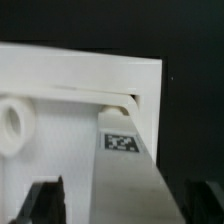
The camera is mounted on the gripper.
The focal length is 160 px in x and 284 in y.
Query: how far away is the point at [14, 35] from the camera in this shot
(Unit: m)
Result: ~0.172 m.
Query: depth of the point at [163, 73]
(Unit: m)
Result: ~0.186 m.
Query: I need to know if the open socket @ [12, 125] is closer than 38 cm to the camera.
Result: Yes.
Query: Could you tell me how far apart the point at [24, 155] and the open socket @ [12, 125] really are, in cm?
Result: ~2.3 cm.
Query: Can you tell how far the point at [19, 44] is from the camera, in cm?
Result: ~17.3 cm.
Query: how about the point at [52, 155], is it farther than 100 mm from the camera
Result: Yes.
